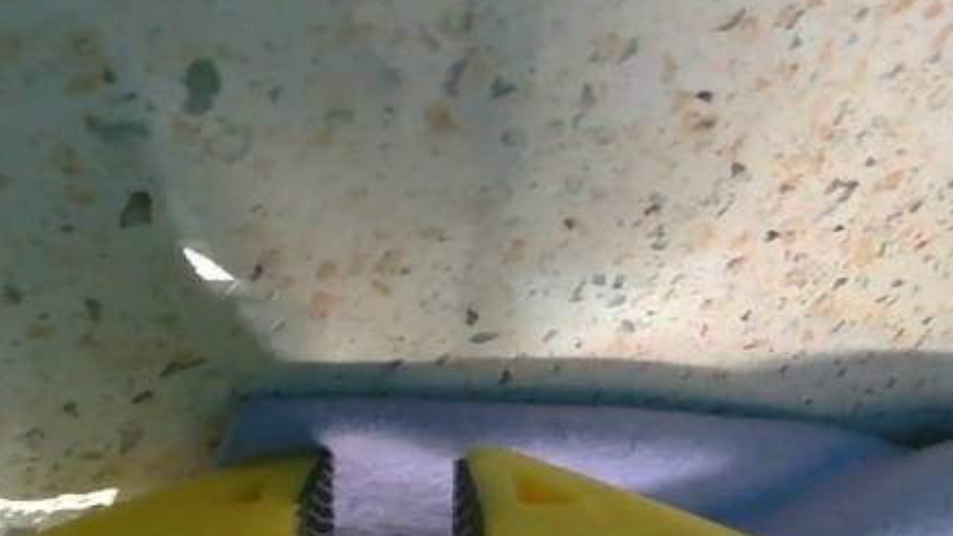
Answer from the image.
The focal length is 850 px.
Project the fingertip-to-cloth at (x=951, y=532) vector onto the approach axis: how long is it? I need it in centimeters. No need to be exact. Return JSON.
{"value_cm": 4}

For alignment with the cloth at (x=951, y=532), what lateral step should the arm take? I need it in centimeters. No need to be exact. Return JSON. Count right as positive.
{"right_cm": 10}

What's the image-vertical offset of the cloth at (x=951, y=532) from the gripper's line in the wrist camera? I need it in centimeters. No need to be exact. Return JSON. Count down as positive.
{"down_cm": 6}

